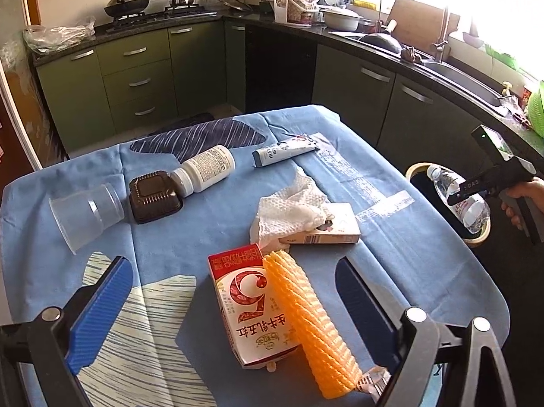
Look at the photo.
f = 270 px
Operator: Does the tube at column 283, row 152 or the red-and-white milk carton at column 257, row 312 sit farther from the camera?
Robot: The tube.
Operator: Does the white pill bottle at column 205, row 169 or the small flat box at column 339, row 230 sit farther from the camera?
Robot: The white pill bottle.
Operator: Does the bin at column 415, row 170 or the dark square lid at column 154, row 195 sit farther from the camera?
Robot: The bin.
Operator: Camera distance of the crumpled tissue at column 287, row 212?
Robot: 28.3 cm.
